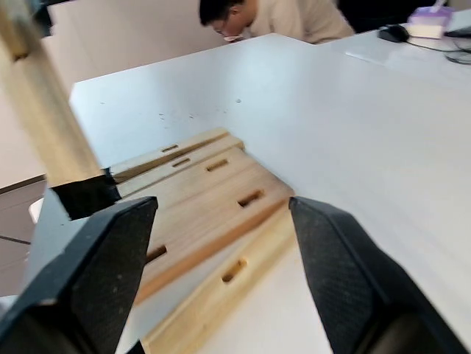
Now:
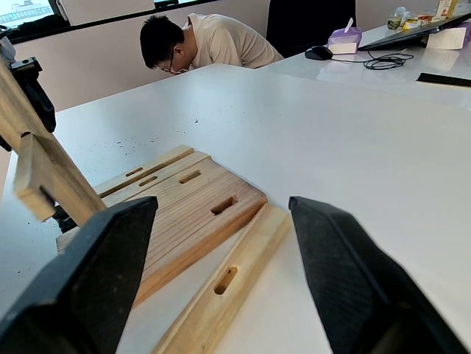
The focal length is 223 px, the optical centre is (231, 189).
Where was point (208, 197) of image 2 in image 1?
[236, 188]
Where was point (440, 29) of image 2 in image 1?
out of view
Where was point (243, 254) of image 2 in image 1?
[256, 249]
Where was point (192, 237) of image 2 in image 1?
[212, 223]
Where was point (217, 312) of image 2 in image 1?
[221, 299]
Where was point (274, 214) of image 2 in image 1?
hidden
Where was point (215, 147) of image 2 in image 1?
[252, 132]
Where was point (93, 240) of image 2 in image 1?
on the gripper
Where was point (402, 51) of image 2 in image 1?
out of view
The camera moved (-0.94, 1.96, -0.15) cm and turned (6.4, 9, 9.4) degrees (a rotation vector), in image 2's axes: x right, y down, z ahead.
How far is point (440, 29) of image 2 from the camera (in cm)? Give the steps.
Match in image 1: out of view, so can't triangulate
Depth by eye ≈ 64.0 cm
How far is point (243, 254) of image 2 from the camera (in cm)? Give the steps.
Match in image 1: (256, 249)
Lens distortion: small
Without the rotation = (256, 249) rotated by (-6.4, -9, -9.4) degrees = (233, 274)
Shift in y = 274 - 254 = 20 px
Pixels from centre = 274 - 189 = 85 px
Depth = (focal length * move down - pixels from centre * move ahead) / shift = (223 * 1.96 - 85 * (-0.15)) / 20 = (437.08 - (-12.75)) / 20 = 449.83 / 20 = 22.5 cm
